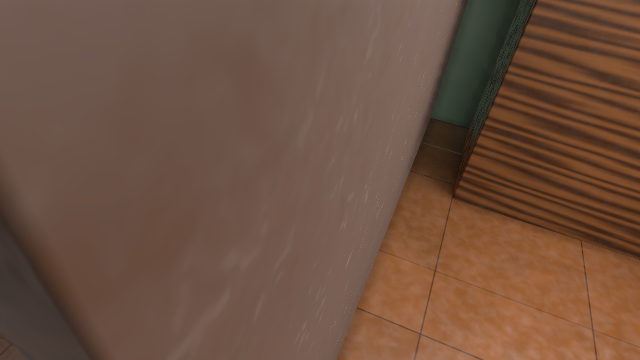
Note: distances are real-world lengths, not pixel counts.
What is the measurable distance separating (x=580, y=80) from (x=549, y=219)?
2.209ft

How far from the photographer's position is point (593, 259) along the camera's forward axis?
1746mm

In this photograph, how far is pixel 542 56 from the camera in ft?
4.728

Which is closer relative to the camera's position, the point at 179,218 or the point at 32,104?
the point at 32,104

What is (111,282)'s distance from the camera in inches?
4.46

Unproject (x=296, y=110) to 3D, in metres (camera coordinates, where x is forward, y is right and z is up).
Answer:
(0.209, -0.012, 0.037)

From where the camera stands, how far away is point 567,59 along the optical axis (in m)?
1.416

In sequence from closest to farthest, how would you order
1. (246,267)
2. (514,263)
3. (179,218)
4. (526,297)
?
1. (179,218)
2. (246,267)
3. (526,297)
4. (514,263)

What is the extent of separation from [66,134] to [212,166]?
0.208ft

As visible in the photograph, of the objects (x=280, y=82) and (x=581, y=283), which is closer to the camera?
(x=280, y=82)

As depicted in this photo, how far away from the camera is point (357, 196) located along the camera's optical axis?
1.749 ft

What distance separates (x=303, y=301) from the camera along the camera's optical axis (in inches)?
16.03

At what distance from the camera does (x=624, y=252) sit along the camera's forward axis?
1771 mm

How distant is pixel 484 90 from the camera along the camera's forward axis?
230.6 centimetres

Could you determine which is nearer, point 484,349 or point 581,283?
point 484,349

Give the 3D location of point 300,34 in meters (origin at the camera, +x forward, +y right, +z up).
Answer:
(0.182, -0.009, 0.067)

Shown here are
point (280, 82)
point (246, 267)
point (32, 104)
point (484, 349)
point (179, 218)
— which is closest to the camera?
point (32, 104)

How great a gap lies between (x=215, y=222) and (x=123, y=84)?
0.079 m

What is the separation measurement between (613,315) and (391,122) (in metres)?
1.505

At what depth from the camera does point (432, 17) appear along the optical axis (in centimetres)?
69.7

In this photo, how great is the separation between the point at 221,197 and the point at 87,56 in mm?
85

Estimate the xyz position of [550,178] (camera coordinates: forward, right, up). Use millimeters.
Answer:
(1702, 993, 6)
